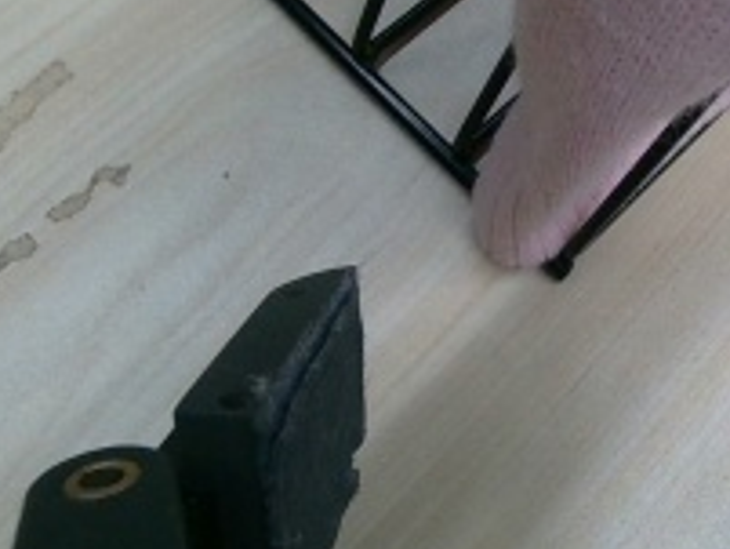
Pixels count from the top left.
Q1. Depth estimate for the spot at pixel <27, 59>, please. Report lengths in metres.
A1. The camera is 0.187 m from the spot at pixel <27, 59>.

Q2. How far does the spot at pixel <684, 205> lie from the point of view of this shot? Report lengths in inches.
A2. Somewhere near 6.7 in.

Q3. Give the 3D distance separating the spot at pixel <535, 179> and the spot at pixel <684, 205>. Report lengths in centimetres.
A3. They're about 6.2 cm apart.

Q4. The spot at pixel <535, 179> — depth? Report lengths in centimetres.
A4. Maybe 12.6 cm.

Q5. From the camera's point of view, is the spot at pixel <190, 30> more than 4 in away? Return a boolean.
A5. true

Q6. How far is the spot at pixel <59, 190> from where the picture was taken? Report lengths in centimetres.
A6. Roughly 17.9 cm from the viewpoint.

